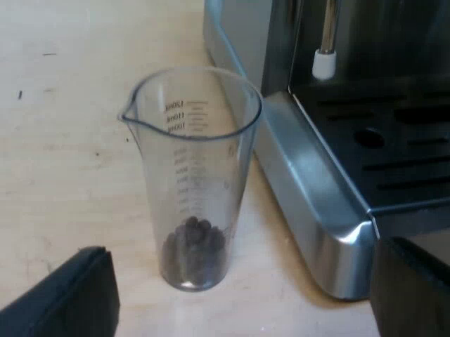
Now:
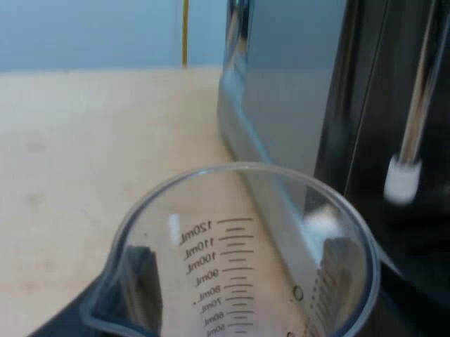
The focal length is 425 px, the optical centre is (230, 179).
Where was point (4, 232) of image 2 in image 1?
[28, 112]
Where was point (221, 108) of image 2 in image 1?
[206, 25]
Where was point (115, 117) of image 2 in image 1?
[114, 31]
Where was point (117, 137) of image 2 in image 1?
[116, 48]
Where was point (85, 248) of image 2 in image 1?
[92, 126]
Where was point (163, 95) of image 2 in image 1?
[157, 15]
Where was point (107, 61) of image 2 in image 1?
out of view
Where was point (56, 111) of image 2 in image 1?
[64, 24]
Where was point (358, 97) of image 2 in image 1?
[296, 3]
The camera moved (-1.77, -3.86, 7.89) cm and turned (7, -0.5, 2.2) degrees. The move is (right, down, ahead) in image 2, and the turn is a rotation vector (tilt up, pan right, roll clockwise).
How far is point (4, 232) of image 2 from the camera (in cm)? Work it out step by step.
Match in image 1: (28, 112)
Lens distortion: small
With the camera's turn undone = (28, 112) rotated by (-7, 0.5, -2.2) degrees = (33, 172)
Parallax in y = 172 - 232 = -60 px
Pixels from centre = 172 - 179 = -7 px
Depth = (focal length * move down - pixels from centre * move ahead) / parallax = (425 * (-3.86) - (-7) * 7.89) / (-60) = (-1640.5 - (-55.23)) / (-60) = -1585.27 / (-60) = 26.4 cm
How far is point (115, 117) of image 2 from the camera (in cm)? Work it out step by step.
Match in image 1: (114, 31)
Lens distortion: small
With the camera's turn undone = (114, 31) rotated by (-7, 0.5, -2.2) degrees = (117, 92)
Parallax in y = 92 - 117 = -25 px
Pixels from centre = 92 - 179 = -87 px
Depth = (focal length * move down - pixels from centre * move ahead) / parallax = (425 * (-3.86) - (-87) * 7.89) / (-25) = (-1640.5 - (-686.43)) / (-25) = -954.07 / (-25) = 38.2 cm
